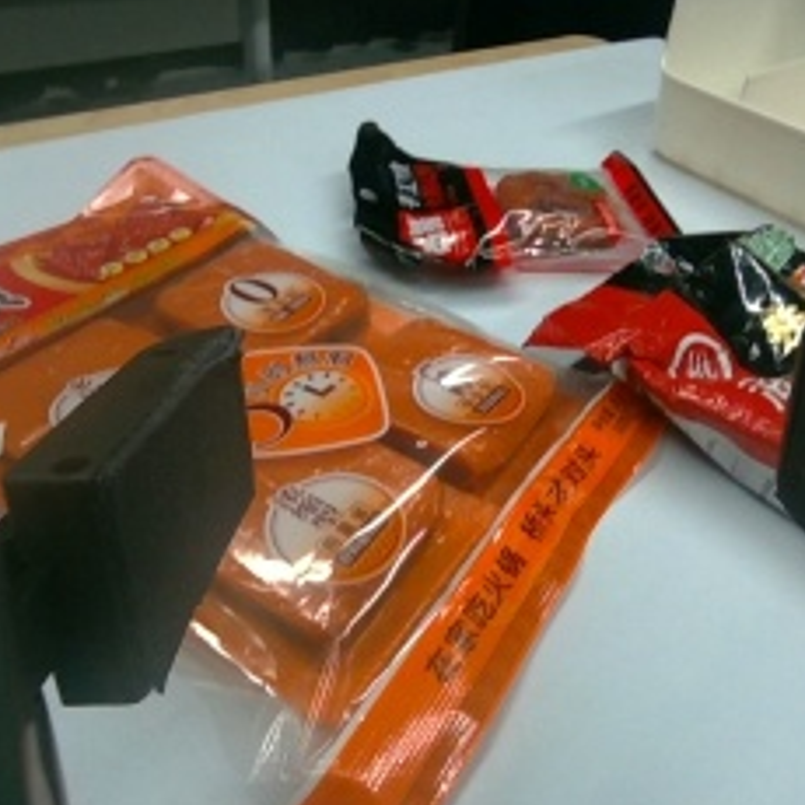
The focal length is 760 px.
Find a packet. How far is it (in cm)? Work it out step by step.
Location: (449, 218)
Edges: (354, 190), (673, 231)
Apparent span = √((673 − 354)² + (231 − 190)²) = 322 px
Actual span ≈ 15.0 cm
Distance from the camera = focal length × actual span / apparent span = 760 × 15.0 / 322 = 35.4 cm
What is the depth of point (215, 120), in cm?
42.5
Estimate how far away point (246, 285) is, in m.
0.270
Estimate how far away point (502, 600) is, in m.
0.201
